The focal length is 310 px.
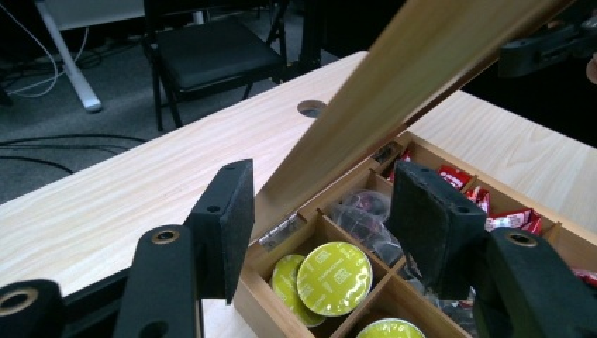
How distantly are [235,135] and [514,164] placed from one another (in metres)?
0.377

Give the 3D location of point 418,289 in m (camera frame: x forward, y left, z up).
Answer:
(0.214, -0.085, -0.085)

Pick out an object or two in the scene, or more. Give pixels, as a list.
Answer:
- lid (393, 85)

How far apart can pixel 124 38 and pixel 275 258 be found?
7.327 ft

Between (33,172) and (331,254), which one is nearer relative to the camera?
(331,254)

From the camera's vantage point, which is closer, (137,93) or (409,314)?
(409,314)

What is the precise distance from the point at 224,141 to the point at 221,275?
1.127 feet

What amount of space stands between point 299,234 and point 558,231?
210 mm

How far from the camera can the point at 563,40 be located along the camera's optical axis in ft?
0.627

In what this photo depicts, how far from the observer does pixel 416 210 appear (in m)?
0.085

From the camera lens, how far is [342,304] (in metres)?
0.196

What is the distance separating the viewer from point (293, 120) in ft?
1.472

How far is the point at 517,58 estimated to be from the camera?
196mm

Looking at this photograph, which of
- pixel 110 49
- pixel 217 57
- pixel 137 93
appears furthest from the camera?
pixel 110 49

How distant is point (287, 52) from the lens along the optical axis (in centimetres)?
193.8

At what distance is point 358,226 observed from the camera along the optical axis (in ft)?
0.786

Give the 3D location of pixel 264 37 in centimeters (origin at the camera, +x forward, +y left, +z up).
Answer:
(218.1, 24.7, 94.4)

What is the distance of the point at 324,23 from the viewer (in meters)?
1.546
